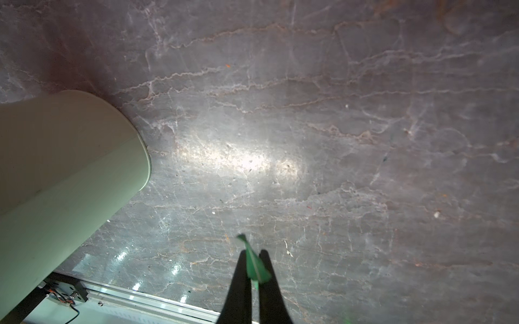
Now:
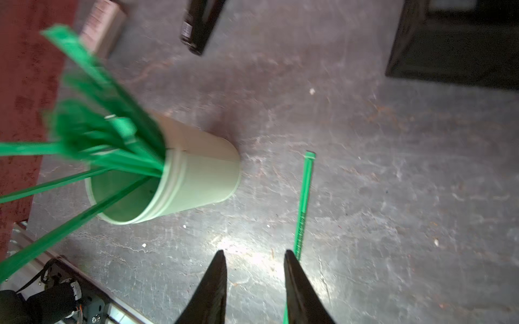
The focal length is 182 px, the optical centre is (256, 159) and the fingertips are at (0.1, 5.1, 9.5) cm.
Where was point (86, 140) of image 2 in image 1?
out of view
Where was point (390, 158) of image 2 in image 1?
[404, 103]
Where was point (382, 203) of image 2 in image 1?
[373, 175]
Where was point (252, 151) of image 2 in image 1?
[149, 113]
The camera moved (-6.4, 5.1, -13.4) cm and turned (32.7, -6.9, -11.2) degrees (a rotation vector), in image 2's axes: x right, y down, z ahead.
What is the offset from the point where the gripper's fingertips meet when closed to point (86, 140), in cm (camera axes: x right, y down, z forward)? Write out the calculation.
Match in image 1: out of view, so can't triangulate
Depth ≈ 9.8 cm
Right of the camera = (x − centre x) × depth / focal length = (86 − 256) × 9.8 / 182 = -9.2 cm
Down from the camera = (y − centre y) × depth / focal length = (140 − 159) × 9.8 / 182 = -1.0 cm
Offset = (right, down, depth) − fingertips = (-9.2, -1.0, 9.8) − (0.1, 5.1, 9.5) = (-9.3, -6.1, 0.3) cm
Between the fingers? no
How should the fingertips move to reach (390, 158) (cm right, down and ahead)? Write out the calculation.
Match in image 1: (404, 103)
Lens distortion: small
Corrected for the turn = (404, 103) rotated by (-32.7, 6.9, 11.2) degrees = (450, 247)
Parallax in y = 247 − 158 = 89 px
Pixels from centre = 247 − 159 = 88 px
Depth = (focal length × move down − pixels from centre × move ahead) / parallax = (182 × 5.1 − 88 × (-13.4)) / 89 = (928.2 − (-1179.2)) / 89 = 2107.4 / 89 = 23.7 cm
Right of the camera = (x − centre x) × depth / focal length = (390 − 256) × 23.7 / 182 = 17.4 cm
Down from the camera = (y − centre y) × depth / focal length = (158 − 159) × 23.7 / 182 = -0.1 cm
Offset = (right, down, depth) − fingertips = (17.4, -0.1, 23.7) − (0.1, 5.1, 9.5) = (17.3, -5.2, 14.2) cm
Between the fingers? no
